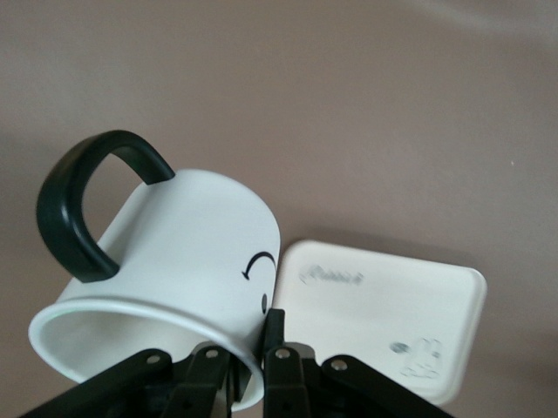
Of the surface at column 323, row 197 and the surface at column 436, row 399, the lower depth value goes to the surface at column 323, row 197.
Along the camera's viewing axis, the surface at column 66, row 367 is 14.3 cm out.
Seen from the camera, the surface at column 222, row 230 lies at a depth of 14.9 cm.
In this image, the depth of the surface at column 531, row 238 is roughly 50.9 cm.
